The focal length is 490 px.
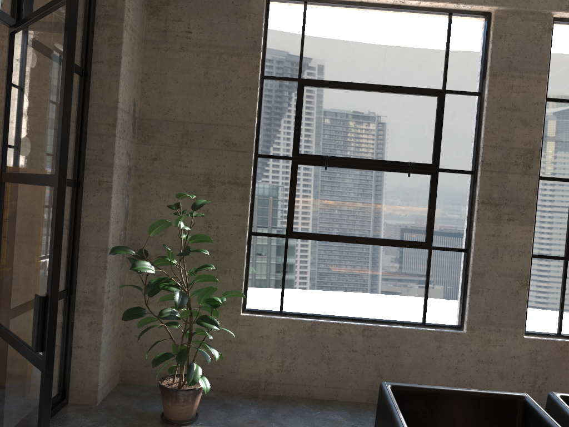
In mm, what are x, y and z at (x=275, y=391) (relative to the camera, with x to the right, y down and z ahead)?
(-68, 1410, 3913)

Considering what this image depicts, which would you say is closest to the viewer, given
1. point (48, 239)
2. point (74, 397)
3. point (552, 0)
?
point (48, 239)

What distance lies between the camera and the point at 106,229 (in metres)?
3.45

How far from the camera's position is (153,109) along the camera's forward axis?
152 inches

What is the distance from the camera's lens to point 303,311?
3971 millimetres

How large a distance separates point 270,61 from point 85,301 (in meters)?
2.28

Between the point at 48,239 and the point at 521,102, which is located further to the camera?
the point at 521,102

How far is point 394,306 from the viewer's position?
3968mm

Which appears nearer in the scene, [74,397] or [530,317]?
[74,397]

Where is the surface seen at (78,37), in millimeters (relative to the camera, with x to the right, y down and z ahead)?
(-1364, -1162, 3256)

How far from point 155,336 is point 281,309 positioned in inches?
40.0

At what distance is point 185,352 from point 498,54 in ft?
10.6

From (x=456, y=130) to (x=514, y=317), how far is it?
1.55 meters

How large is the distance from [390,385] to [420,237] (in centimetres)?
188

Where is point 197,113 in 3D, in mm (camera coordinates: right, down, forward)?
(-682, -787, 3866)

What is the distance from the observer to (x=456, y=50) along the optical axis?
391 centimetres

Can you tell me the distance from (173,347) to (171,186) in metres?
1.23

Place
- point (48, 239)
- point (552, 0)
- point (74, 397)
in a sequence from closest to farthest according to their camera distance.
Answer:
point (48, 239) < point (74, 397) < point (552, 0)

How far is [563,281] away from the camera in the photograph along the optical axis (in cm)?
395

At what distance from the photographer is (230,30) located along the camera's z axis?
385 centimetres

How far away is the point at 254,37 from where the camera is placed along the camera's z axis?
385 cm

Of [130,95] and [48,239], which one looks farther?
[130,95]

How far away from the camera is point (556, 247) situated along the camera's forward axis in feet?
12.9
